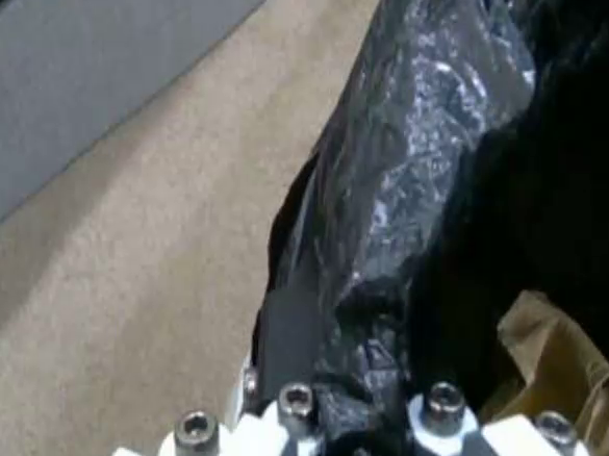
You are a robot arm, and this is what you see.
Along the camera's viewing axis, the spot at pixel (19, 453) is 437 mm out.
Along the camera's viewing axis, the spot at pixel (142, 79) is 659 mm out.
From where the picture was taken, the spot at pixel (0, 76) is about 489 mm away.
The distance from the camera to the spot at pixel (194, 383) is 492 mm.
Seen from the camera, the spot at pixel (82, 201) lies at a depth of 592 mm.
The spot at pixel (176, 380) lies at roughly 491 mm from the camera.
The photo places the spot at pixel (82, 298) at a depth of 526 mm.
